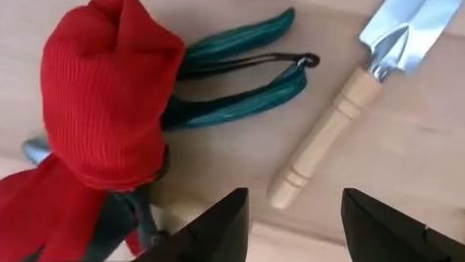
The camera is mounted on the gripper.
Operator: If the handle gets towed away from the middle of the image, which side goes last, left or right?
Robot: left
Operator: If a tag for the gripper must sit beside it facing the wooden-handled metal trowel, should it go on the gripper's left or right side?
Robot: right
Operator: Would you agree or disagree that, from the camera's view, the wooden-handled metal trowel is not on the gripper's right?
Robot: disagree
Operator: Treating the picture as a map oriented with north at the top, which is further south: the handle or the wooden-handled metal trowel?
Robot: the handle
